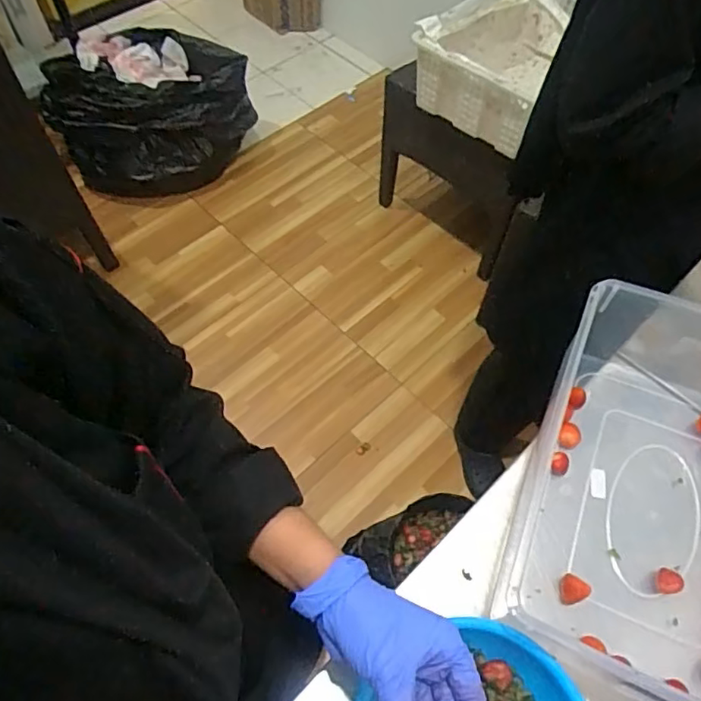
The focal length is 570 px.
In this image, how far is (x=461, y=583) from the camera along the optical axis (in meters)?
0.56

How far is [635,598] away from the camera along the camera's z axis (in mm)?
553

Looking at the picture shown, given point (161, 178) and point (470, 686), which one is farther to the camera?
point (161, 178)

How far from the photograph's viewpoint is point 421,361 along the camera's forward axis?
1557 millimetres

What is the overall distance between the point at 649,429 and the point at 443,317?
39.07 inches

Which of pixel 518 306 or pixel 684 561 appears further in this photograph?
pixel 518 306

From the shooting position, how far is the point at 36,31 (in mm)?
1835

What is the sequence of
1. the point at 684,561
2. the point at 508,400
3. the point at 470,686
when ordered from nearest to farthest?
1. the point at 470,686
2. the point at 684,561
3. the point at 508,400

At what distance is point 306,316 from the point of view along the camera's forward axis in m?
1.59

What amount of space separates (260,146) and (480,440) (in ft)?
4.08

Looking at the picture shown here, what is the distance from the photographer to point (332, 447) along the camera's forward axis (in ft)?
4.63

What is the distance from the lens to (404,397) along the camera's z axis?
148.5cm

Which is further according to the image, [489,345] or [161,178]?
[161,178]

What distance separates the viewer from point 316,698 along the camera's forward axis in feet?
2.11

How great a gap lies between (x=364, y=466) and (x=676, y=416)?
831 mm

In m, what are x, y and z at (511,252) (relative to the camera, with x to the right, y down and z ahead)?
(0.443, -0.270, 1.568)

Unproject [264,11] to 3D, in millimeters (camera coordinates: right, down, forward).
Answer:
(-320, -1262, 2121)

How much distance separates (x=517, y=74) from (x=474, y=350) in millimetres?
724

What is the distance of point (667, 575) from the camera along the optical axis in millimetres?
545

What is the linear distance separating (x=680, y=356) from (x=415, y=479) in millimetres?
801

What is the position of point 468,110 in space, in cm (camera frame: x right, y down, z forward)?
(26.7, -54.3, 129.1)

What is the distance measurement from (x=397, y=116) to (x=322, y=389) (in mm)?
717

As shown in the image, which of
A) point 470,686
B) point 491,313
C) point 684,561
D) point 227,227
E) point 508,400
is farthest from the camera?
point 227,227
